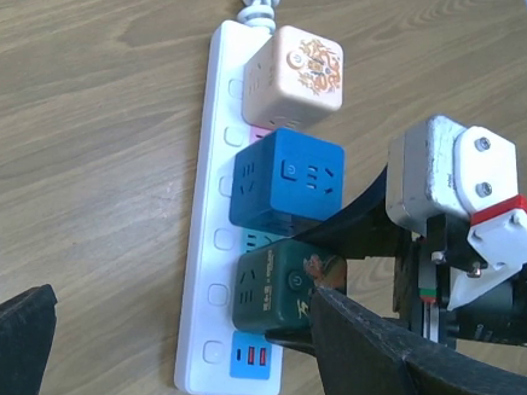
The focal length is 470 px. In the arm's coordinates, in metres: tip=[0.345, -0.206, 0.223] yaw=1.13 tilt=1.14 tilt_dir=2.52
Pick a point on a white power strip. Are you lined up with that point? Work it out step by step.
White power strip: at (209, 372)
Where the gripper would land, going straight down: (87, 324)
Error right in the image ~ 0.083 m
Error up in the image ~ -0.034 m
Image right, in the arm's axes = (cos(yaw), sin(yaw)) = (cos(1.13), sin(1.13)) = (0.427, 0.904)
Image up, in the arm's axes = (-sin(yaw), cos(yaw)) = (-0.904, 0.427)
Move = error right * image right + error up * image up = 0.083 * (0.427, 0.904) + (-0.034) * (-0.904, 0.427) = (0.066, 0.061) m
Target = tip + move = (0.345, -0.206) + (0.066, 0.061) = (0.411, -0.145) m
Distance to move = sqrt(0.066**2 + 0.061**2) = 0.090 m
Lined up (within 0.02 m)? 0.090 >= 0.02, so no
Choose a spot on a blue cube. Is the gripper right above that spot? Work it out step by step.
Blue cube: at (287, 183)
Where the gripper would land, going straight down: (87, 324)
Error right in the image ~ 0.113 m
Error up in the image ~ 0.090 m
Image right, in the arm's axes = (cos(yaw), sin(yaw)) = (cos(1.13), sin(1.13)) = (0.427, 0.904)
Image up, in the arm's axes = (-sin(yaw), cos(yaw)) = (-0.904, 0.427)
Move = error right * image right + error up * image up = 0.113 * (0.427, 0.904) + 0.090 * (-0.904, 0.427) = (-0.033, 0.141) m
Target = tip + move = (0.345, -0.206) + (-0.033, 0.141) = (0.312, -0.065) m
Distance to move = sqrt((-0.033)**2 + 0.141**2) = 0.145 m
Lined up (within 0.02 m)? 0.145 >= 0.02, so no
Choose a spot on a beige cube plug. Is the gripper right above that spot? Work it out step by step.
Beige cube plug: at (291, 80)
Where the gripper would land, going straight down: (87, 324)
Error right in the image ~ 0.119 m
Error up in the image ~ 0.165 m
Image right, in the arm's axes = (cos(yaw), sin(yaw)) = (cos(1.13), sin(1.13)) = (0.427, 0.904)
Image up, in the arm's axes = (-sin(yaw), cos(yaw)) = (-0.904, 0.427)
Move = error right * image right + error up * image up = 0.119 * (0.427, 0.904) + 0.165 * (-0.904, 0.427) = (-0.098, 0.178) m
Target = tip + move = (0.345, -0.206) + (-0.098, 0.178) = (0.247, -0.028) m
Distance to move = sqrt((-0.098)**2 + 0.178**2) = 0.203 m
Lined up (within 0.02 m)? 0.203 >= 0.02, so no
